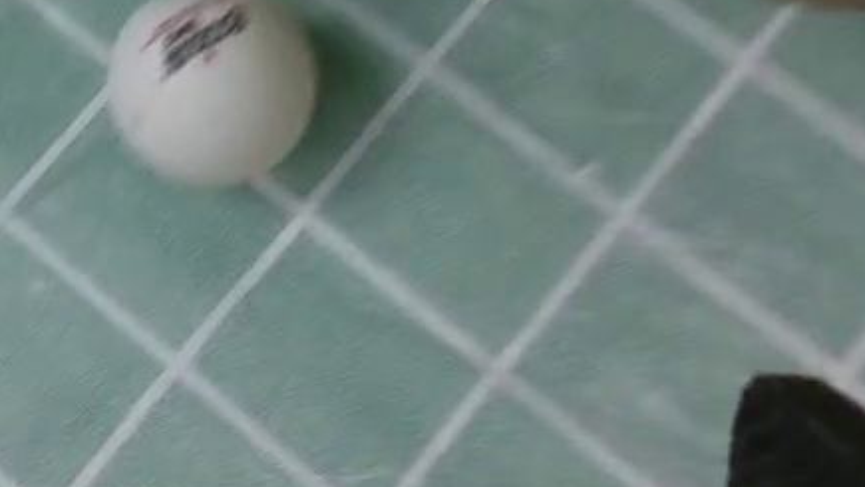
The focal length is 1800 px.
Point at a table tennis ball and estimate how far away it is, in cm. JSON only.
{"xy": [209, 66], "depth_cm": 32.8}
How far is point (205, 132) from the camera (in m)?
0.33
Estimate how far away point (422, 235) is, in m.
0.35
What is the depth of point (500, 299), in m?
0.34
